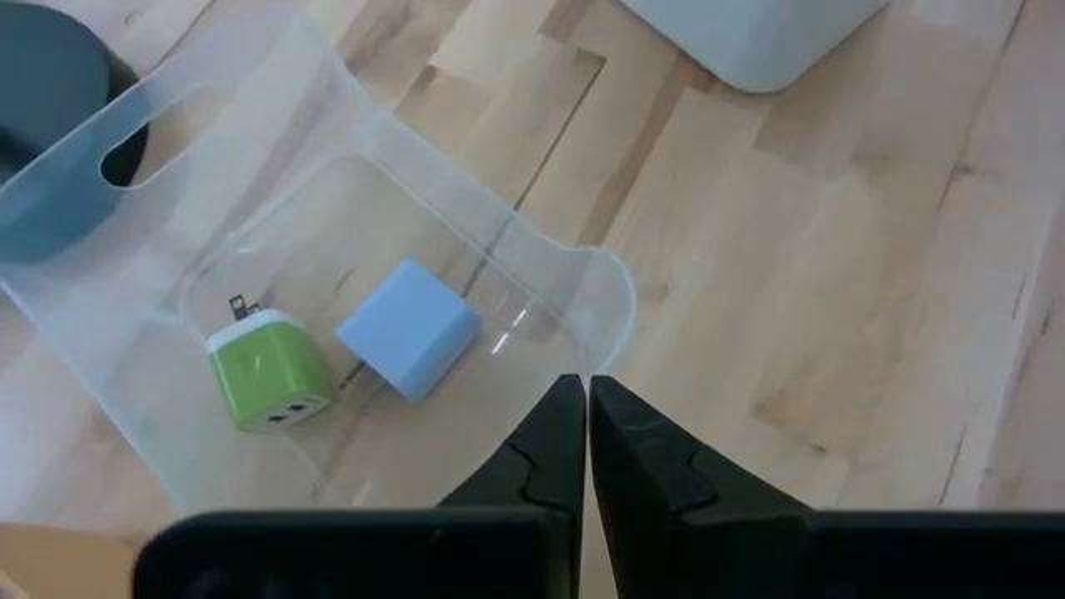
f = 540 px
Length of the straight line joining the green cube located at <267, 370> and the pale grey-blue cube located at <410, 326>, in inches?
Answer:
2.2in
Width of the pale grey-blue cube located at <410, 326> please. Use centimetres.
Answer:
4.3cm
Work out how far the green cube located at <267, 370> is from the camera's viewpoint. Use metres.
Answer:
0.203m
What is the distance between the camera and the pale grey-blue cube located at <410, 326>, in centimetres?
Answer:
21.2cm
